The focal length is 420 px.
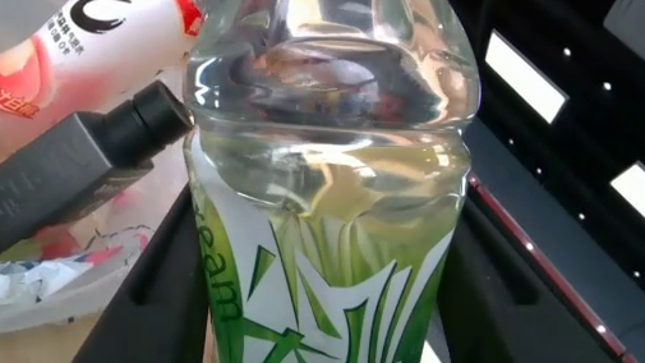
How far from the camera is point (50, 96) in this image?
25.5cm

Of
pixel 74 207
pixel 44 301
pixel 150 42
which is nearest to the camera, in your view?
pixel 44 301

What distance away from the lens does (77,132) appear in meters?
0.197

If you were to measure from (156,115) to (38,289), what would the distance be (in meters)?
0.100

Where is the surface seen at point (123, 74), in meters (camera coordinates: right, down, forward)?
(-0.132, -0.070, 0.267)

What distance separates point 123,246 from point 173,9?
5.80 inches

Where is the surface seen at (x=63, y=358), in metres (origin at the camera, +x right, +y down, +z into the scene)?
(-0.141, 0.096, 0.210)

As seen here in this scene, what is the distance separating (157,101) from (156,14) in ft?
0.236

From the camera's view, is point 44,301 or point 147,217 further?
point 147,217

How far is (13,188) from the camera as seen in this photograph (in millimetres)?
195

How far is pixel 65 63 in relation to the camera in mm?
250

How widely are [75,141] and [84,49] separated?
0.281 ft

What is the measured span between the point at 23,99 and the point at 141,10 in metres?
0.094

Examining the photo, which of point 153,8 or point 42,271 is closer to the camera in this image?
point 42,271

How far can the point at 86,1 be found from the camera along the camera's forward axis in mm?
246

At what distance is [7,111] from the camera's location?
9.73 inches

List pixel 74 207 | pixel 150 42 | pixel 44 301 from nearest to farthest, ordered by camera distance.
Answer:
1. pixel 44 301
2. pixel 74 207
3. pixel 150 42

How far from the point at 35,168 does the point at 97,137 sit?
0.112 ft

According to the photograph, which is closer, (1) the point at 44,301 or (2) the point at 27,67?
(1) the point at 44,301

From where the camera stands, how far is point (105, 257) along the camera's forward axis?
0.672 feet

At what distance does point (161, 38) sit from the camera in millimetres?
261

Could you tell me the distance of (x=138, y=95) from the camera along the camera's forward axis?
218 millimetres

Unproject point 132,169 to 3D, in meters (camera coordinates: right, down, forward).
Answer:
(-0.102, -0.006, 0.216)
